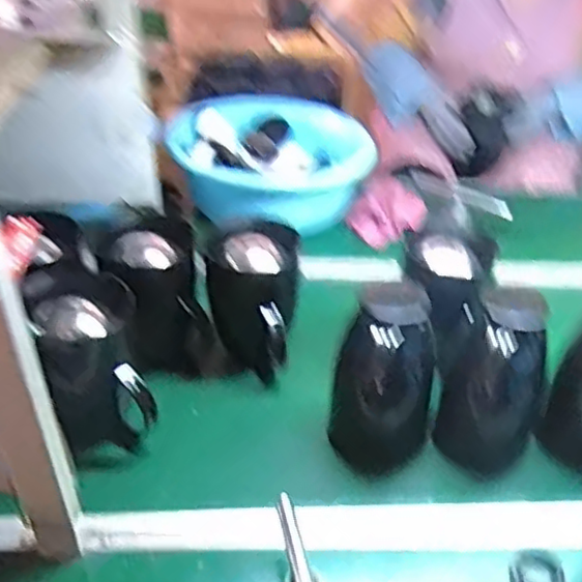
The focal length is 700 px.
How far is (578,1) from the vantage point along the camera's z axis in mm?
1372

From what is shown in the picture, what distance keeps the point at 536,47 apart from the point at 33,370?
4.123 ft

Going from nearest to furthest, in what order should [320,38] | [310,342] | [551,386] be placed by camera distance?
[551,386] < [310,342] < [320,38]

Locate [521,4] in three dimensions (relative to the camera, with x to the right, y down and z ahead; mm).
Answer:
(461, -565, 1417)

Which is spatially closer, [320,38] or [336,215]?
[336,215]

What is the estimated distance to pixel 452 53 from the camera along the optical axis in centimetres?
151.3

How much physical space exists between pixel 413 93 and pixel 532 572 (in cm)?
103.6

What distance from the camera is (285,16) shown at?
8.952 ft

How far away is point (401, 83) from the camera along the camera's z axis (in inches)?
57.16

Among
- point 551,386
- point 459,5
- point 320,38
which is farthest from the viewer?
point 320,38

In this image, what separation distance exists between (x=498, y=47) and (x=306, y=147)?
0.503 metres

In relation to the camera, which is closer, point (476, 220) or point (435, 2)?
point (476, 220)

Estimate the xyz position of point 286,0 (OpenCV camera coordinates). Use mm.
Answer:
(-5, -1048, 2701)

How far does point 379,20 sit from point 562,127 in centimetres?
46.1

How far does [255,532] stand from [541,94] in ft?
3.850

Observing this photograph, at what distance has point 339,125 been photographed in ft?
4.302

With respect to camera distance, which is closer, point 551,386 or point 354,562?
point 354,562

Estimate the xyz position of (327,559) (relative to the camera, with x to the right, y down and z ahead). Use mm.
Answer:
(37, 278, 695)

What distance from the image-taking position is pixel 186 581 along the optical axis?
70.8cm

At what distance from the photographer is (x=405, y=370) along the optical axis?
771 millimetres

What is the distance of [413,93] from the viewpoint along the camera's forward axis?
1456 millimetres

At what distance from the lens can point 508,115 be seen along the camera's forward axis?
143.9 cm

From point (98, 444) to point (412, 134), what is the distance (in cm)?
95.7
